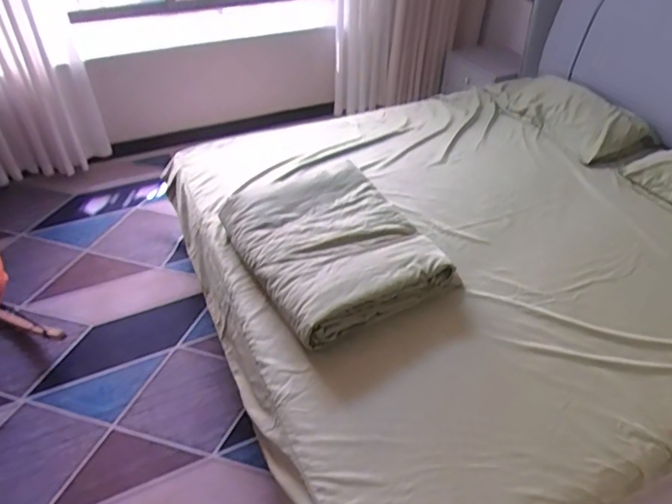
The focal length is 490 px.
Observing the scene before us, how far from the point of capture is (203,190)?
2058 mm

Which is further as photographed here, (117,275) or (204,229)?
(117,275)

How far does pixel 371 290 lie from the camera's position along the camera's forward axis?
1383 millimetres

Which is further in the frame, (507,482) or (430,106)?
(430,106)

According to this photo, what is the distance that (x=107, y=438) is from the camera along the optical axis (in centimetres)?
175.9

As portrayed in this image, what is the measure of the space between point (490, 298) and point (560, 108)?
1304 mm

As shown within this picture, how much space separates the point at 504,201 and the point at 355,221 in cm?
68.0

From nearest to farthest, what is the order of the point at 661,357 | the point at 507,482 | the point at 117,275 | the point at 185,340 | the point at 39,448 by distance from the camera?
the point at 507,482 → the point at 661,357 → the point at 39,448 → the point at 185,340 → the point at 117,275

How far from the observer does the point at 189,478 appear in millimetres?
1619

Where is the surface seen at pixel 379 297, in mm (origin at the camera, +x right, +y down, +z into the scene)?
(124, 129, 1407)

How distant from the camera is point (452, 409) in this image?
1.209m

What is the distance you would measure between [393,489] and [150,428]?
1.064 metres

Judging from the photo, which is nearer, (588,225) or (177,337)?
(588,225)

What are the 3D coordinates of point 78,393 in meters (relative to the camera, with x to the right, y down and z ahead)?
(-1.036, 0.567, 1.974)

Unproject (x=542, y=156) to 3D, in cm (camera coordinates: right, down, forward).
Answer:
(92.2, -42.8, 219.0)

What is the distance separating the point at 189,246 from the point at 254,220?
48.7 centimetres

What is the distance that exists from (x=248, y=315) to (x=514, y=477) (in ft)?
2.761

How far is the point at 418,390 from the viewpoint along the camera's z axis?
1.245 meters

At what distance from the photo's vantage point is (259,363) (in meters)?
1.384

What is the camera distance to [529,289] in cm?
156.7

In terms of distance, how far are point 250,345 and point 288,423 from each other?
0.951 feet

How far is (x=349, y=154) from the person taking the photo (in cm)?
207.7

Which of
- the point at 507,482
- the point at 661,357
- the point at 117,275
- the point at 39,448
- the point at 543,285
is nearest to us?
the point at 507,482
